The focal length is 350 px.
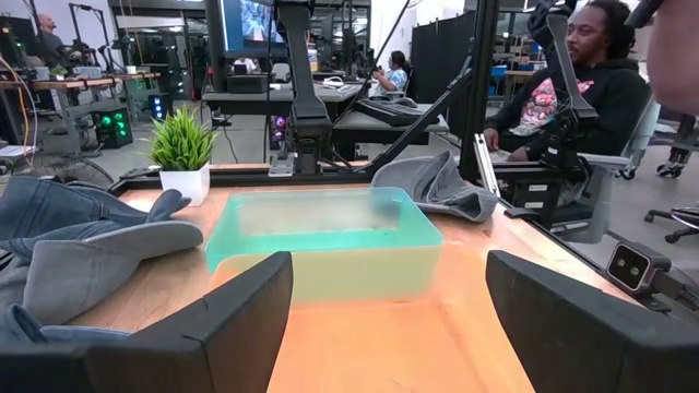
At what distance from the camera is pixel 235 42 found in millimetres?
1113

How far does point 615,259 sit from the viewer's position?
0.421m

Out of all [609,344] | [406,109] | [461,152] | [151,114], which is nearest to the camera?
[609,344]

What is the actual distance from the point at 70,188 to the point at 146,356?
40.2cm

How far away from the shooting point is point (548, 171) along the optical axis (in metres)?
0.834

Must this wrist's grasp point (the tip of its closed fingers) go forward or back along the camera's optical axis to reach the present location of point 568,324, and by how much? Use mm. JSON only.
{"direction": "back", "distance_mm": 38}

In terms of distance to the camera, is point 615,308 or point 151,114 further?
point 151,114

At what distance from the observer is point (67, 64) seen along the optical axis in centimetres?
437.4

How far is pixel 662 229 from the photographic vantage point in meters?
2.728

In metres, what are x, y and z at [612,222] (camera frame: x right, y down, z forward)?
(2.126, 0.178, 2.865)

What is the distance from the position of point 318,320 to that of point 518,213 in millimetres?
430

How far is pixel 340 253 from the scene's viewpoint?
0.351 metres

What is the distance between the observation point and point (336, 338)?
13.17 inches

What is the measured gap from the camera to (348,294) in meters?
0.380

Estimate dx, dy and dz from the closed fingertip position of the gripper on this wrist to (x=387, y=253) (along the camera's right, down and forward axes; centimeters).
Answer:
(2.5, 3.5, 24.9)

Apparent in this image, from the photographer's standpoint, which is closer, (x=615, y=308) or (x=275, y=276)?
(x=615, y=308)

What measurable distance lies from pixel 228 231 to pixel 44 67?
209.71 inches

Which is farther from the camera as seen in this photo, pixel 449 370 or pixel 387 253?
pixel 387 253

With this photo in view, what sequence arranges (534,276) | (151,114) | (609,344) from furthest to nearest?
(151,114), (534,276), (609,344)

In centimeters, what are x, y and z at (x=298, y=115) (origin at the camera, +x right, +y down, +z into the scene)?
(-10.8, -17.3, 71.6)

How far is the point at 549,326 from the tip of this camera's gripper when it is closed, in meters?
0.047

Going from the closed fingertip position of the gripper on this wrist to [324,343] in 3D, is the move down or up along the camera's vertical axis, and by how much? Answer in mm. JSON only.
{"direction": "down", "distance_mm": 115}

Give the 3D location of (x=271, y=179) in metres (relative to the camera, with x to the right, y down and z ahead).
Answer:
(-0.171, -0.044, 0.750)

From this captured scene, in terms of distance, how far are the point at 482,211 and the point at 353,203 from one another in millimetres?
204

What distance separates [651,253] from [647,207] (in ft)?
11.702

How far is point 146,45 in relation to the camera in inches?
201.95

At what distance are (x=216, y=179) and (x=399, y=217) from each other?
41.4cm
